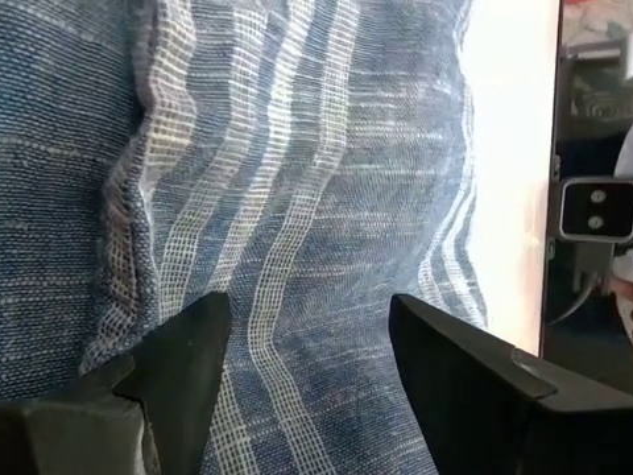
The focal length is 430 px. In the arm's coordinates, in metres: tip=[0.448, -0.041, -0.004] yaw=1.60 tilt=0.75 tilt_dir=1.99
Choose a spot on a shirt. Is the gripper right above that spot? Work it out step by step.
Shirt: at (298, 264)
Where the gripper would land: (264, 305)
Offset right in the image ~ 0.013 m
Offset up in the image ~ 0.011 m
Image right, in the arm's axes = (cos(yaw), sin(yaw)) = (cos(1.60), sin(1.60)) = (-0.029, 1.000)
Image up, in the arm's axes = (-sin(yaw), cos(yaw)) = (-1.000, -0.029)
Move = offset right * image right + offset up * image up = 0.013 * (-0.029, 1.000) + 0.011 * (-1.000, -0.029) = (-0.011, 0.013) m
Goal = tip + move = (0.448, -0.041) + (-0.011, 0.013) = (0.437, -0.028) m
Distance to move = sqrt((-0.011)**2 + 0.013**2) = 0.017 m
Lined up (within 0.02 m)? 0.017 < 0.02, so yes
